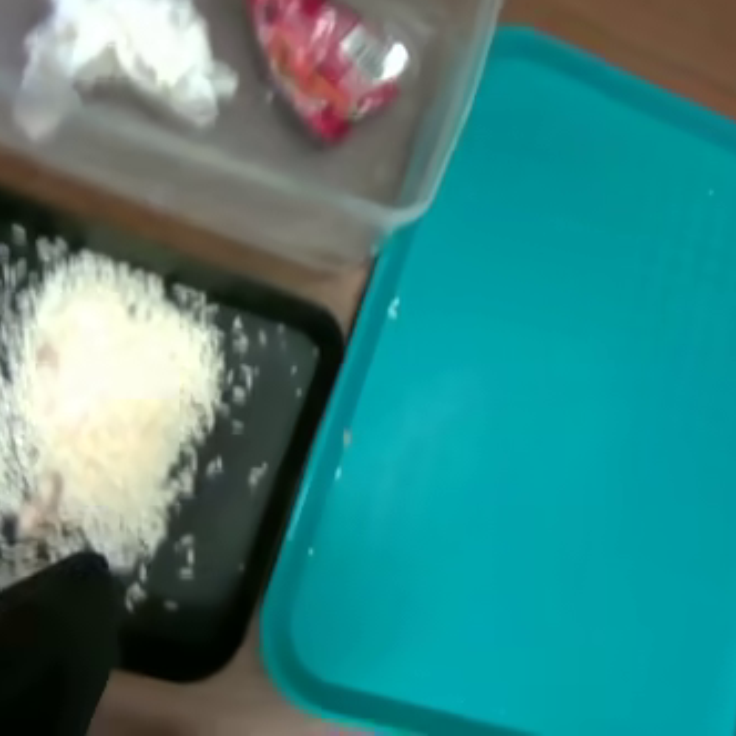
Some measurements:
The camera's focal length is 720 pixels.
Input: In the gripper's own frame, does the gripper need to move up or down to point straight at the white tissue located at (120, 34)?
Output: up
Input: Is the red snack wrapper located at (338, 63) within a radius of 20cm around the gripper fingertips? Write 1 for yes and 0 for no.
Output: 0
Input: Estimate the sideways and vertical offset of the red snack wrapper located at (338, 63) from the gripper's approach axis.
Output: left 7.2cm, up 3.4cm
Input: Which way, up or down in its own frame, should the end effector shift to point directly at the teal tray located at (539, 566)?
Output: down
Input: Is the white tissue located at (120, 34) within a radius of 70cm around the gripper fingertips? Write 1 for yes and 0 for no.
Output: 1
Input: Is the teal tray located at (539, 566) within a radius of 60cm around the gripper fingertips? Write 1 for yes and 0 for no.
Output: 1
